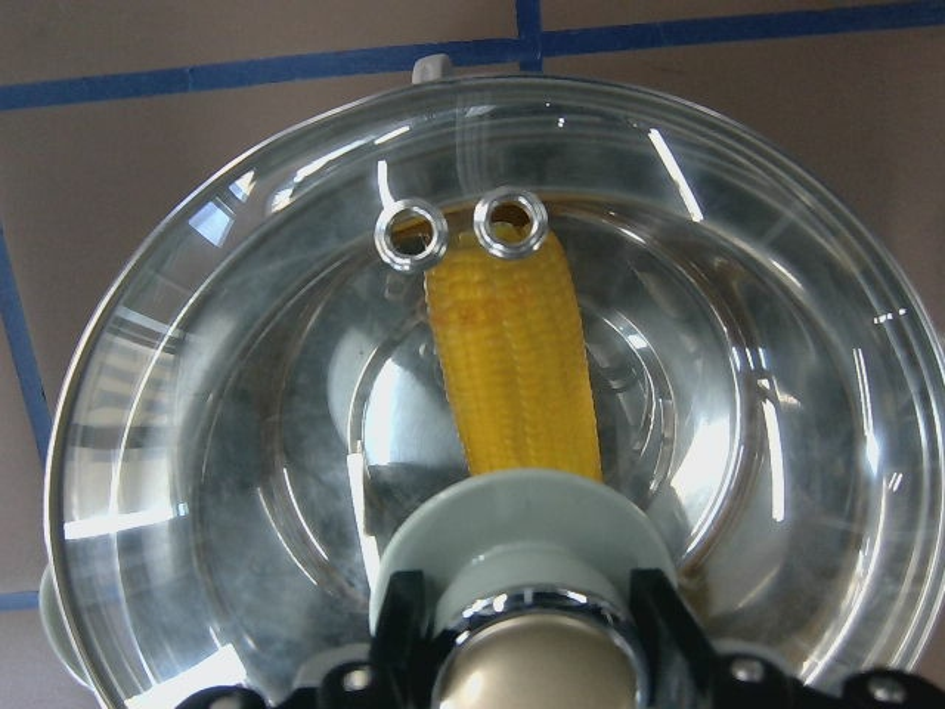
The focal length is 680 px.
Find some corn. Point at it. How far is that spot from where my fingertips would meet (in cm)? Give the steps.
Where the fingertips would meet: at (527, 606), depth ≈ 16.0 cm
Corn: at (519, 370), depth ≈ 22.3 cm
Ahead = object depth - fingertip depth = 22.3 - 16.0 = 6.3 cm
Right of the fingertips ≈ 0.1 cm
Down from the fingertips ≈ -5.4 cm
Total distance = sqrt(ahead^2 + right^2 + down^2) = sqrt(6.3^2 + 0.1^2 + (-5.4)^2) = 8.3 cm
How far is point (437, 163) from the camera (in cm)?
17.3
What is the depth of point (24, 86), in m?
0.28
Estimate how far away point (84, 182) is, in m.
0.29
